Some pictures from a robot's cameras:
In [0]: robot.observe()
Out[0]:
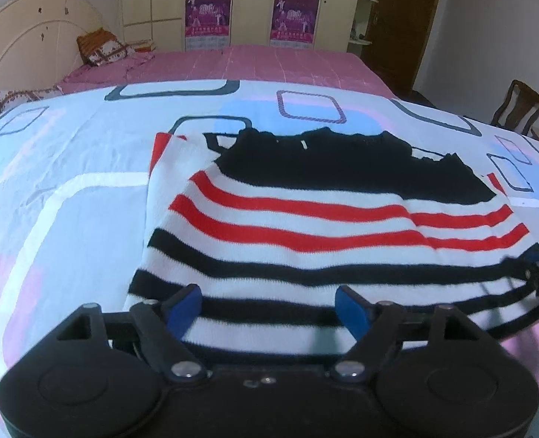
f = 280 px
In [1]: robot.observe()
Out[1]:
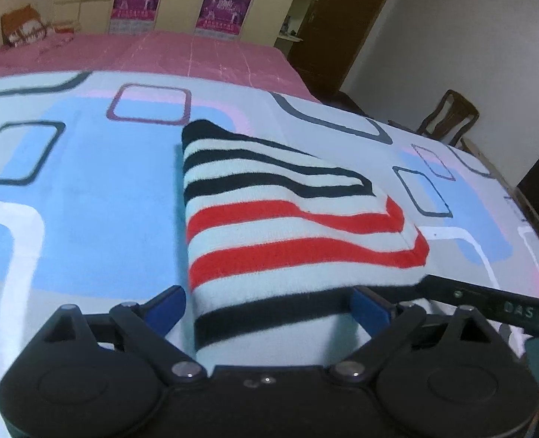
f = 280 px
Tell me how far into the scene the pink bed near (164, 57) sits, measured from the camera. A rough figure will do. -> 106 centimetres
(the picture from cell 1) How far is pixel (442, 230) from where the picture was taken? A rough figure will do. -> 35 centimetres
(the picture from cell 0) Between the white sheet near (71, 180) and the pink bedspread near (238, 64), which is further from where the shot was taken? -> the pink bedspread
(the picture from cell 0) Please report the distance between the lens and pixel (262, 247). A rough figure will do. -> 20 centimetres
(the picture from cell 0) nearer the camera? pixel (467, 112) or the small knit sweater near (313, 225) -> the small knit sweater near (313, 225)
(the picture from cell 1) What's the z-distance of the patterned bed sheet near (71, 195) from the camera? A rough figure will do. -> 19 centimetres
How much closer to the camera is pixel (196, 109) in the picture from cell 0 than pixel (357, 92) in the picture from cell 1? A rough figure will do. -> 271 centimetres
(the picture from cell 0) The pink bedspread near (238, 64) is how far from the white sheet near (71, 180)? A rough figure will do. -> 126 centimetres
